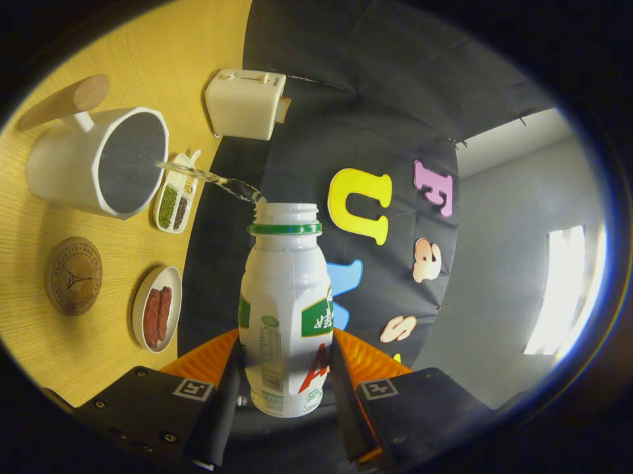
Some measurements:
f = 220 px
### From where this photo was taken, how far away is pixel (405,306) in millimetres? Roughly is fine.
887

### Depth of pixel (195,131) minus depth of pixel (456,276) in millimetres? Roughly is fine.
-845

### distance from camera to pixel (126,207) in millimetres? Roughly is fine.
82

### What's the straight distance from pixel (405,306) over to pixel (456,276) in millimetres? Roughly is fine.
636

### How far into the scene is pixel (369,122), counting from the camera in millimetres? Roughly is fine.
922

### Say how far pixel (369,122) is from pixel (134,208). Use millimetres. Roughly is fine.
1121

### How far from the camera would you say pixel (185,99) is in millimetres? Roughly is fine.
253

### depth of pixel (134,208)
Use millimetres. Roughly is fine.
87

